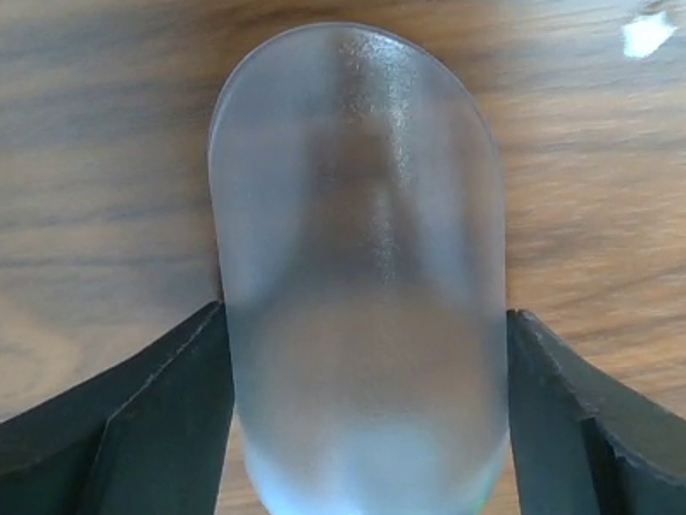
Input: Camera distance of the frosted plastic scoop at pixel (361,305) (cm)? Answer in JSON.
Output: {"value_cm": 12.7}
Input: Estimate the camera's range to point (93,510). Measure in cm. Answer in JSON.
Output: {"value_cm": 8.0}
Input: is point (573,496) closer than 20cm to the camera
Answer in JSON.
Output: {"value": true}
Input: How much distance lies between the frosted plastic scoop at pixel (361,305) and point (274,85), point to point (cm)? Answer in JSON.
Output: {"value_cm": 4.3}
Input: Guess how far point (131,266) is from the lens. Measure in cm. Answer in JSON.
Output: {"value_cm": 14.7}
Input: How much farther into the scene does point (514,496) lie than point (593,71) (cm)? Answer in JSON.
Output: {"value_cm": 10.6}
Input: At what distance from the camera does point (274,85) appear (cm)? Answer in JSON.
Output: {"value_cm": 11.5}
